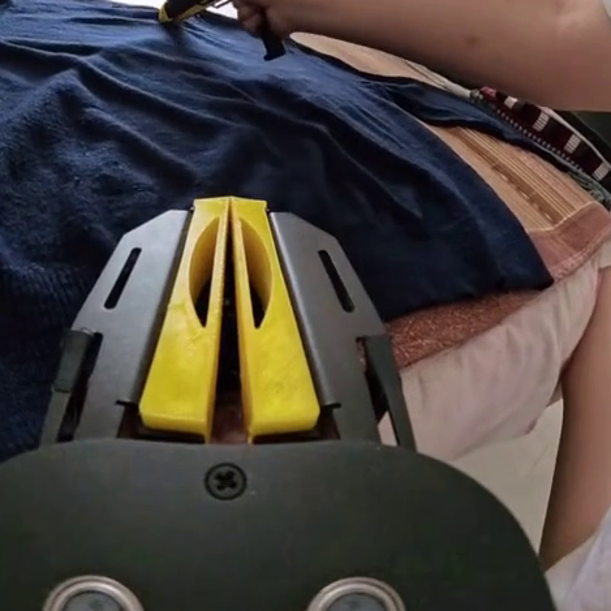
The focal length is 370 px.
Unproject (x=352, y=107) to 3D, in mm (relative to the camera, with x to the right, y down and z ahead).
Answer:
(80, -281, 485)

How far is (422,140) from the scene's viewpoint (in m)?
0.49

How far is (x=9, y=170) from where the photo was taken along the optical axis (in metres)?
0.16

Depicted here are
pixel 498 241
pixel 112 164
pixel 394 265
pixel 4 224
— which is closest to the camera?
pixel 4 224

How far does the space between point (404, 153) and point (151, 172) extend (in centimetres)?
31.9

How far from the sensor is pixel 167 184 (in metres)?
0.22

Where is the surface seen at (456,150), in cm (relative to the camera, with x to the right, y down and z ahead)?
(27.1, -24.5, 57.6)

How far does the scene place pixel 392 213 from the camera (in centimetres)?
32.4

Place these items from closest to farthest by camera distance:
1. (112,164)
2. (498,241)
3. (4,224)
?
(4,224) → (112,164) → (498,241)

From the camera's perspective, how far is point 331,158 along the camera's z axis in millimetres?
335

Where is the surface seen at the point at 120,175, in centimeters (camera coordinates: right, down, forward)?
(-11.7, -8.0, 20.3)

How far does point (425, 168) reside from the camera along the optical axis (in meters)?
0.39

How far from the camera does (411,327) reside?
0.25m

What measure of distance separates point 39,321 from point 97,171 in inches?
4.61

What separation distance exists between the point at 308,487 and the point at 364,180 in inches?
12.29

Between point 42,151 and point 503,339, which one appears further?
point 503,339

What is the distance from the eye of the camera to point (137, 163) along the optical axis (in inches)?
8.54

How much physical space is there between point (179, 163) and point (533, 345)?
0.37 m

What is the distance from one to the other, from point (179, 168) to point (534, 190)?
2.046 feet

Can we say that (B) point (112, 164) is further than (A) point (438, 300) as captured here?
No

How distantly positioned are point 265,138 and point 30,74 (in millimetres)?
238

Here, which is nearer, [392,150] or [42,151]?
[42,151]

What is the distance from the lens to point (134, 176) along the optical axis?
208 mm
